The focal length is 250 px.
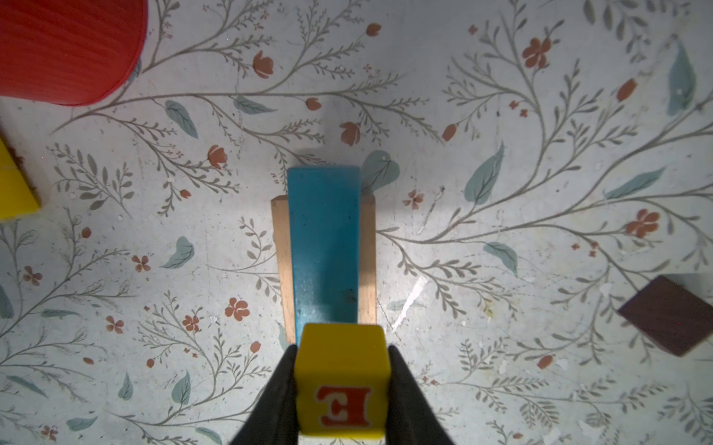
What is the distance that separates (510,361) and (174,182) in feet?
0.778

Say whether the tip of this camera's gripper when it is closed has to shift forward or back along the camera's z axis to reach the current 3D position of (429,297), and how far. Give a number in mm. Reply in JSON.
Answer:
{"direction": "forward", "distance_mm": 63}

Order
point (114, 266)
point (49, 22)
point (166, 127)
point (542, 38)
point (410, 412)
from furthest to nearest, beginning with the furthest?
point (114, 266) > point (166, 127) > point (542, 38) > point (49, 22) > point (410, 412)

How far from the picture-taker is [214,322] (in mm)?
173

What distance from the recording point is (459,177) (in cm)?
13.8

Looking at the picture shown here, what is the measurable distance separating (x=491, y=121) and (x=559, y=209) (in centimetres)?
6.1

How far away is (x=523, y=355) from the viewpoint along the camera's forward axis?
0.162 metres

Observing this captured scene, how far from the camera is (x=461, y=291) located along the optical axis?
15.5cm

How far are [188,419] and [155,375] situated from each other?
43mm

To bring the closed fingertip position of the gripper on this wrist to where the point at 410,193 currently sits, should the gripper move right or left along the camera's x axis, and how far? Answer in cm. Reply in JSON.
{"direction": "right", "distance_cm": 3.9}

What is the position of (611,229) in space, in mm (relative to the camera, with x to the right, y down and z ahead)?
(150, 6, 139)

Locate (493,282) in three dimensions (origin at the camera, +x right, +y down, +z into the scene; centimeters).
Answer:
(9.1, 3.6, 15.2)

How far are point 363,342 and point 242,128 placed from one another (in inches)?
4.75

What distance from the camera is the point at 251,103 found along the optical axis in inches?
5.37

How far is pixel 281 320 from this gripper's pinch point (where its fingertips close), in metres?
0.086

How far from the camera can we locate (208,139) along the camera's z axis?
143 millimetres

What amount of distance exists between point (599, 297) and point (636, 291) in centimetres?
2.0

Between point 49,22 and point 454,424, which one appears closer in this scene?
point 49,22

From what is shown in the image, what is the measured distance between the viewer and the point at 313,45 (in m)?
0.127

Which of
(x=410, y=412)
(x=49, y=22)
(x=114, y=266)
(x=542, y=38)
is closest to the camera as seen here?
(x=410, y=412)

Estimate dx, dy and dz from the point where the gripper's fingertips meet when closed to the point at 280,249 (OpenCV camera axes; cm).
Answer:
(-3.0, -3.6, 2.9)

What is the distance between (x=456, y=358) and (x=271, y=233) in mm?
144

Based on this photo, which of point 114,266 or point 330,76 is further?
point 114,266

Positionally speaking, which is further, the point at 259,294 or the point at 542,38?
the point at 259,294

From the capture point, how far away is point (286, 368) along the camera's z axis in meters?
0.080

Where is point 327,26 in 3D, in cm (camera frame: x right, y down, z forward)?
(-0.8, -9.0, 12.5)

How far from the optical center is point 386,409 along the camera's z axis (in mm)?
77
